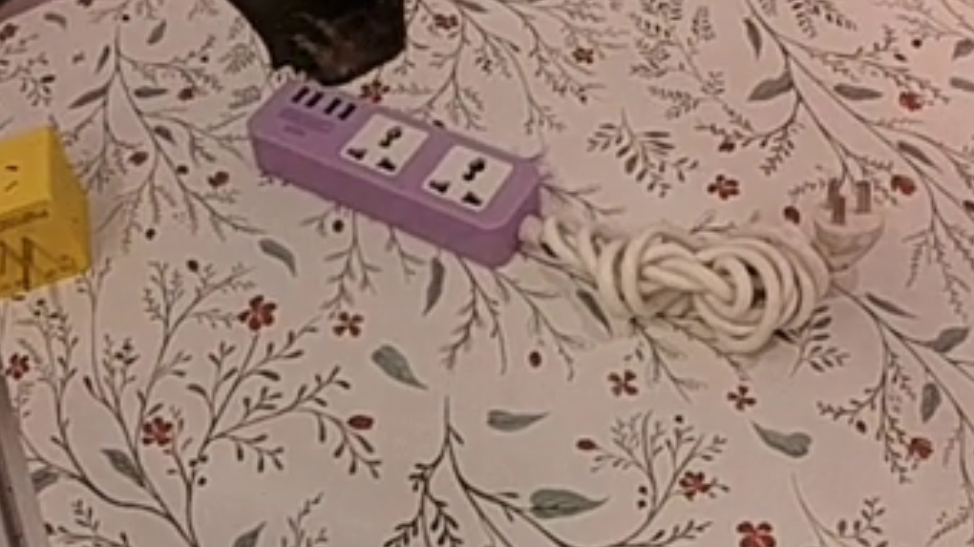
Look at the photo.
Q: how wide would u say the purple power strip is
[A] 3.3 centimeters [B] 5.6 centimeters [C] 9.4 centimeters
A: [B]
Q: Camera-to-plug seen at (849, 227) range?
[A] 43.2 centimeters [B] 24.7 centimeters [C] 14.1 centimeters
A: [A]
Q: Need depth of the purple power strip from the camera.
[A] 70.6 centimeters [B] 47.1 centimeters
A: [B]
